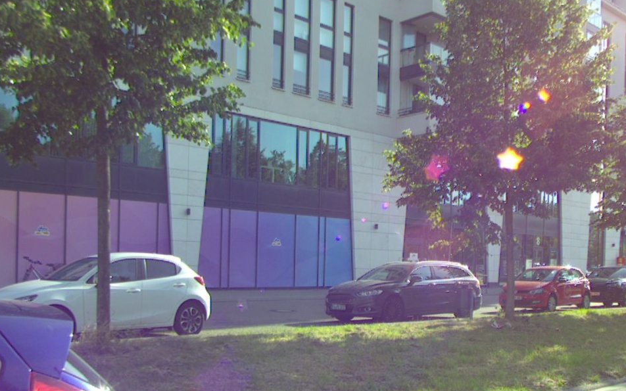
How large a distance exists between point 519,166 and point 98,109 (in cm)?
975

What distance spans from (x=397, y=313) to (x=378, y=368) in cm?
692

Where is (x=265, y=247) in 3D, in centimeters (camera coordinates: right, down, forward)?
(-200, 209, 2714)

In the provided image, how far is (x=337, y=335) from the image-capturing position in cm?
1115

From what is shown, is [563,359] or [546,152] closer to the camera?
[563,359]

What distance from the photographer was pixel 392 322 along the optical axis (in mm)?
13895

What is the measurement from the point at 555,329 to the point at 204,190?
14685 millimetres

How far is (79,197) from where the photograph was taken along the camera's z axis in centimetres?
2188

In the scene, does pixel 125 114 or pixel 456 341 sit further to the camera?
pixel 456 341

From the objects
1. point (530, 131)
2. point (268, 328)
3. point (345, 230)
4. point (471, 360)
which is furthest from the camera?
point (345, 230)

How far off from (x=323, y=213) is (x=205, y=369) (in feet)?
71.3

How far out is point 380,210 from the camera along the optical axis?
31.9 metres

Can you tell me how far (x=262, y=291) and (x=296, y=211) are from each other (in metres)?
4.64

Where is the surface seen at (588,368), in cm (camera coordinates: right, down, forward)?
(388, 236, 919)

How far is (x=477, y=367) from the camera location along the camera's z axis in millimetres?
9118

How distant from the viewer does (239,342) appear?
385 inches

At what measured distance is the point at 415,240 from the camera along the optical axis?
33.8m

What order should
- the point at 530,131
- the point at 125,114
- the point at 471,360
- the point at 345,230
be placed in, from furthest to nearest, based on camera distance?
the point at 345,230 > the point at 530,131 > the point at 471,360 > the point at 125,114

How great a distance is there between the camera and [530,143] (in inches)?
589

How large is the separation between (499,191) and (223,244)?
14088 mm

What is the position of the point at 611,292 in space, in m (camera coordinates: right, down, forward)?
(10.81, 3.42, 24.02)

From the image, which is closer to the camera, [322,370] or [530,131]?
[322,370]

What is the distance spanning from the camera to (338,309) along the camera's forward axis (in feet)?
51.6
